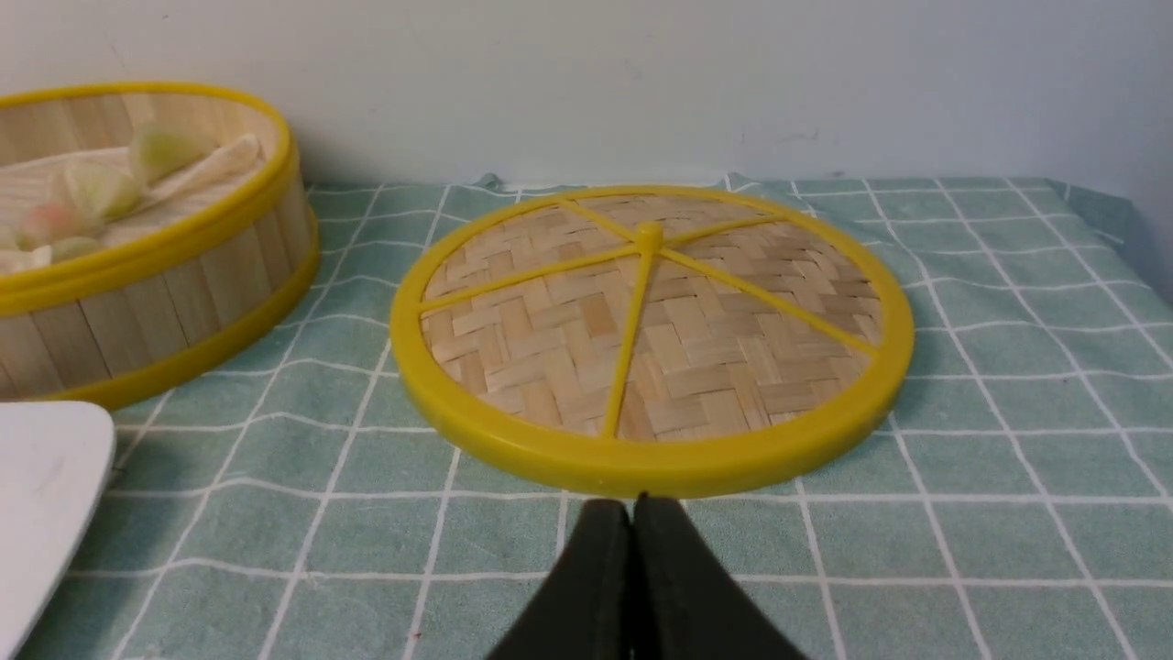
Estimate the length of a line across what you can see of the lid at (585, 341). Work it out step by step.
Actual size ≈ 22.3 cm
Endpoints: (393, 341), (911, 341)
Size in the image = 911 - 393 = 518 px
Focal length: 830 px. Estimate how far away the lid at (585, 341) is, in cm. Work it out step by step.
Distance = focal length × actual size / size in the image = 830 × 22.3 / 518 = 35.7 cm
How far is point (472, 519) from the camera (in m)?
0.307
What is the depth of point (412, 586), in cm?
28.3
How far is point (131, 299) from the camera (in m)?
0.350
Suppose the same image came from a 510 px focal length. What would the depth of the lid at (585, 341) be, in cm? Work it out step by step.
Distance = focal length × actual size / size in the image = 510 × 22.3 / 518 = 22.0 cm
